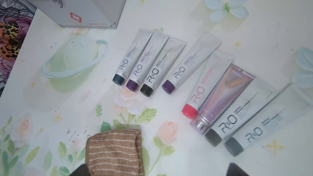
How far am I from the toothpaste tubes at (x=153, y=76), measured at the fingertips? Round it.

26 cm.

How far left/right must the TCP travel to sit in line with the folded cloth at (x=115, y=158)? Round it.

9 cm left.

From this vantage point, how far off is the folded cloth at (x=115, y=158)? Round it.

29 cm.

